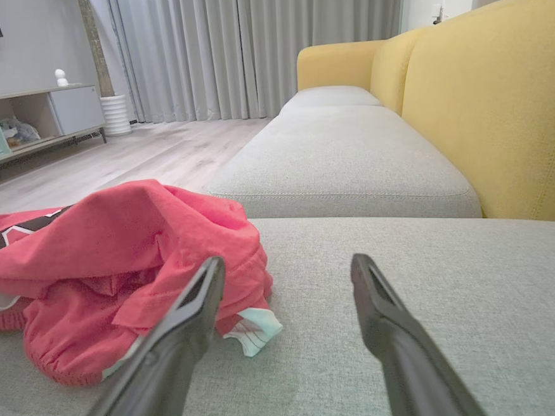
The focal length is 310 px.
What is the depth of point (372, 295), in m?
0.085
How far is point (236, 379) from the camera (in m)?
0.192
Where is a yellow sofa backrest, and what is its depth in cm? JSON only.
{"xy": [547, 82], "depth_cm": 44.5}
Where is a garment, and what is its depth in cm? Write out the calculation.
Position in the image: (73, 273)
Edge pixels: (74, 205), (104, 375)
Apparent span = sqrt((104 - 74)^2 + (375 - 205)^2) = 173 px
Actual span: about 10.2 cm
Distance from the camera = focal length * actual span / apparent span = 310 * 10.2 / 173 = 18.3 cm
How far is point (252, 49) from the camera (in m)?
3.233
